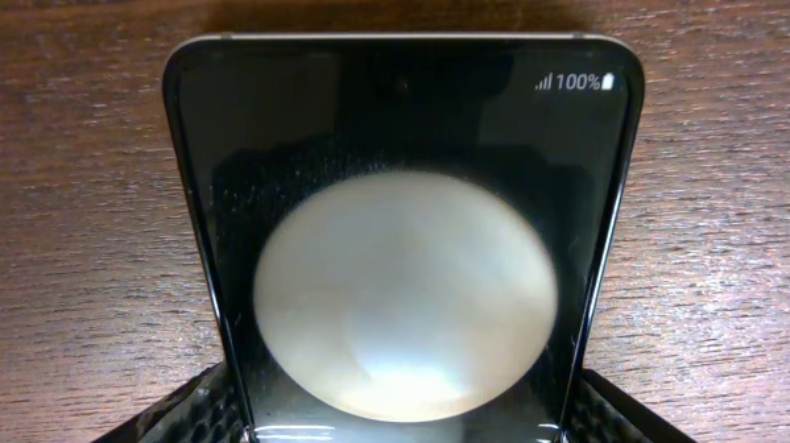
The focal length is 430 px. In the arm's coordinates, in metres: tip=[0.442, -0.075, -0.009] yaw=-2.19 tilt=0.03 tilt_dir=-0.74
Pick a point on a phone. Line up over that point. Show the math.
Phone: pixel (305, 112)
Going straight down, the gripper lands at: (409, 389)
Error right in the image ≈ -0.016 m
Error up in the image ≈ 0.061 m
Image right, in the arm's axes = (cos(yaw), sin(yaw)) = (cos(-2.19), sin(-2.19)) = (-0.580, -0.814)
Image up, in the arm's axes = (-sin(yaw), cos(yaw)) = (0.814, -0.580)
Move = error right * image right + error up * image up = -0.016 * (-0.580, -0.814) + 0.061 * (0.814, -0.580) = (0.059, -0.022) m
New position = tip + move = (0.442, -0.075) + (0.059, -0.022) = (0.501, -0.097) m
Length of the move = sqrt(0.059^2 + (-0.022)^2) = 0.063 m
Already lined up (within 0.02 m)? 0.063 >= 0.02, so no
